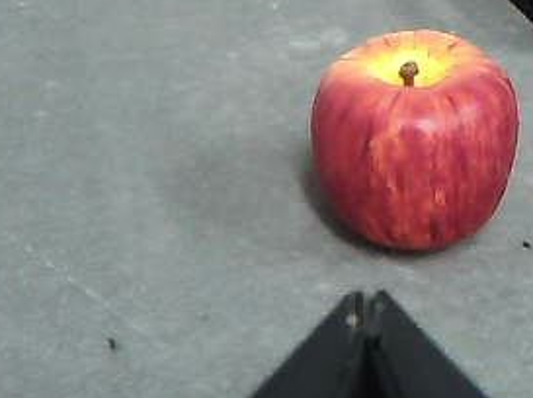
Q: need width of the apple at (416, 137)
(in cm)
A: 6.9 cm.
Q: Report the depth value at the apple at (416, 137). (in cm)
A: 27.7 cm.
